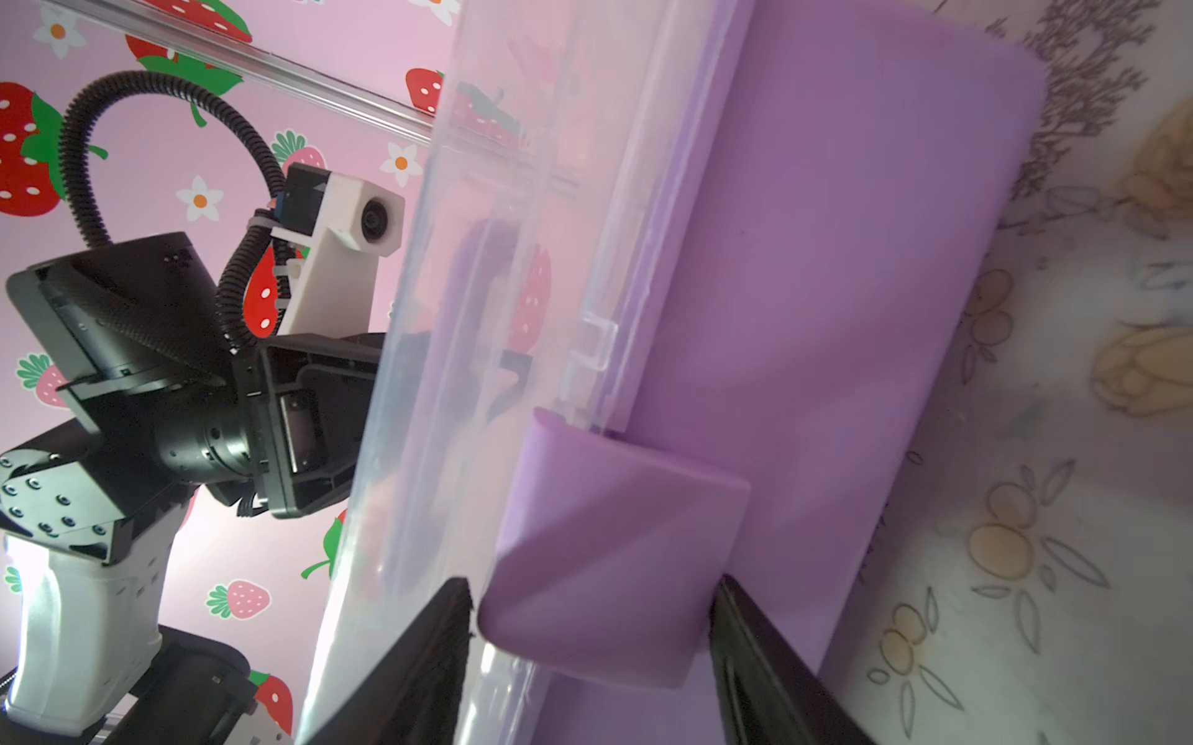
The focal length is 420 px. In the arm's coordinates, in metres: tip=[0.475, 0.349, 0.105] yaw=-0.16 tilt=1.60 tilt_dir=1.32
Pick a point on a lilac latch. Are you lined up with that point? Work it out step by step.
Lilac latch: at (614, 548)
Going straight down, the gripper lands at: (899, 691)
Error right in the picture ≈ 0.020 m (as if seen from straight overhead; perspective puts the point's pixel left of the landing spot)
Error up in the picture ≈ -0.005 m (as if seen from straight overhead; perspective puts the point's pixel above the landing spot)
Picture right, in the arm's axes = (cos(yaw), sin(yaw)) = (cos(-0.16), sin(-0.16)) = (0.987, -0.159)
Picture up, in the arm's axes = (-sin(yaw), cos(yaw)) = (0.159, 0.987)
Move = error right × picture right + error up × picture up = 0.020 × (0.987, -0.159) + (-0.005) × (0.159, 0.987) = (0.019, -0.008) m
New position = tip + move = (0.475, 0.349) + (0.019, -0.008) = (0.494, 0.341) m
Distance to move = √(0.019² + (-0.008)²) = 0.021 m
Lined up (within 0.02 m)? 0.021 ≥ 0.02, so no
